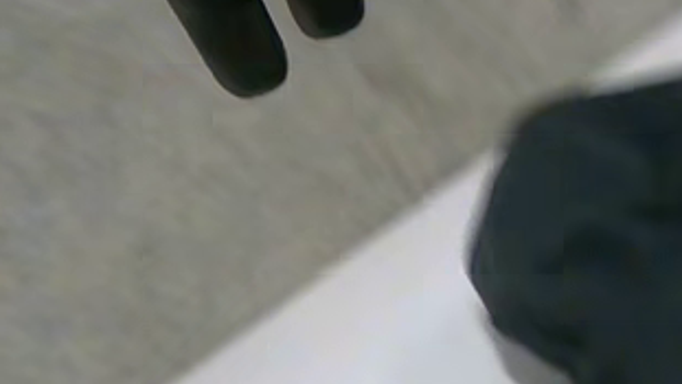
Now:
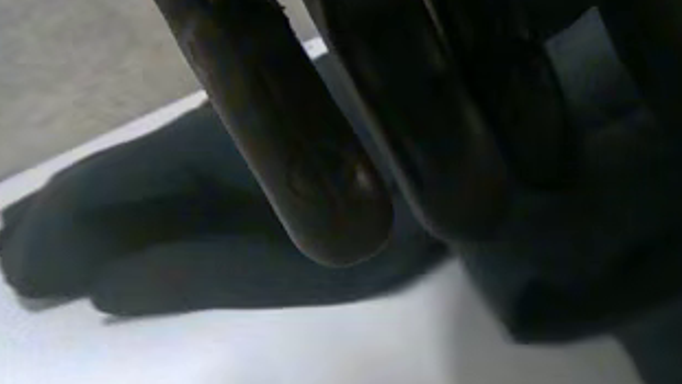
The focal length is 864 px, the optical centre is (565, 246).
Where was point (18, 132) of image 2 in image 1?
[268, 280]
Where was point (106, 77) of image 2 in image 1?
[325, 227]
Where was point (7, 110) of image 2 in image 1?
[259, 265]
